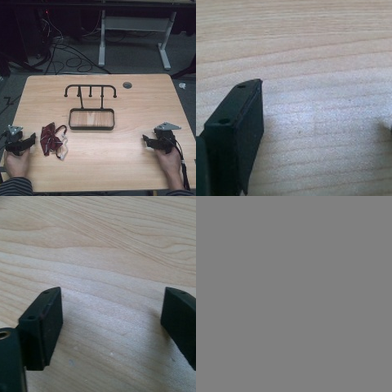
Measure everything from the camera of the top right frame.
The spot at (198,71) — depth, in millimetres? About 124 mm.
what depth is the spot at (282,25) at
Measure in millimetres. I'd say 136 mm.
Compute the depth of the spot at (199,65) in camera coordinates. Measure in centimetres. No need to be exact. 13 cm from the camera.
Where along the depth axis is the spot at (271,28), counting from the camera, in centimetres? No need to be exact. Somewhere near 14 cm.
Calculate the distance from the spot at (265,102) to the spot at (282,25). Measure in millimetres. I'd say 46 mm.
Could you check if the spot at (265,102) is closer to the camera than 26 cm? yes
